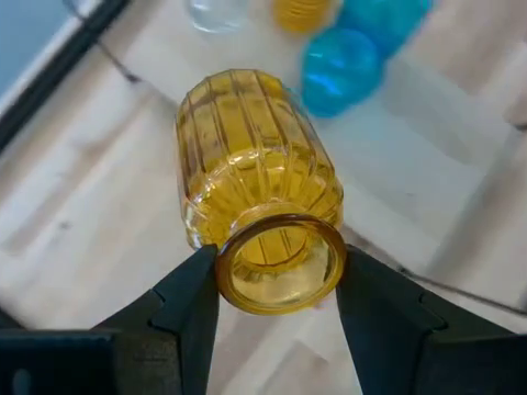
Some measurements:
A gripper closing on the yellow vase at (260, 188) needs an opening of about 52 mm.
Looking through the camera, the yellow vase at (260, 188) is about 105 mm away.
